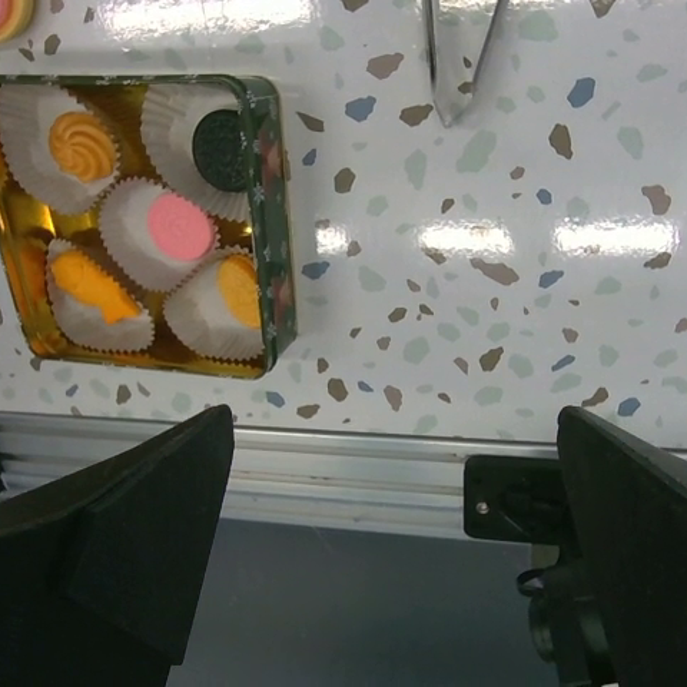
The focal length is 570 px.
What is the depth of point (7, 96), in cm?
32.6
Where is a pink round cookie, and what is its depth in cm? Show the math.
Pixel: (179, 228)
Opposite edges: (153, 203), (203, 253)
Size in the image = sqrt((203 - 153)**2 + (253 - 203)**2) = 71 px
True size ~ 4.3 cm
Distance = focal length * true size / size in the image = 570 * 4.3 / 71 = 34.5 cm
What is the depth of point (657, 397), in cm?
36.3
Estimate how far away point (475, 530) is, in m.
0.419
